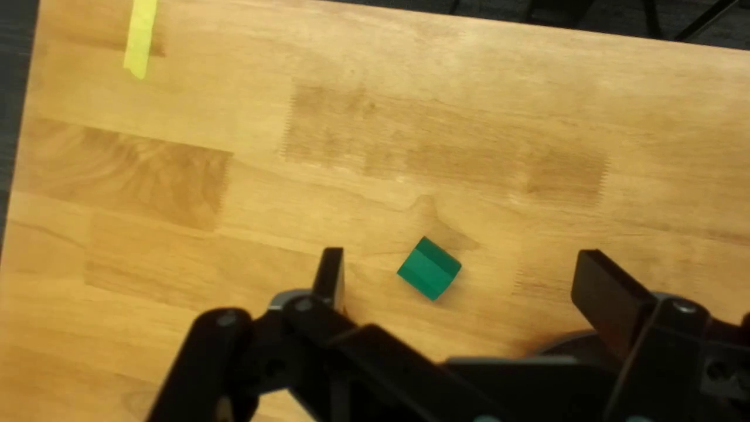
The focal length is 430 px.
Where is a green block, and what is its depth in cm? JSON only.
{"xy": [429, 268], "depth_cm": 33.1}
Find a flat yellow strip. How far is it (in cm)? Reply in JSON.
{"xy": [140, 38], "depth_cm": 41.0}
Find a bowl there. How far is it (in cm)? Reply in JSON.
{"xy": [565, 345], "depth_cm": 34.2}
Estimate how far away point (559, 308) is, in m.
0.352
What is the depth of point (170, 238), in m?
0.407
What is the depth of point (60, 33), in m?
0.423
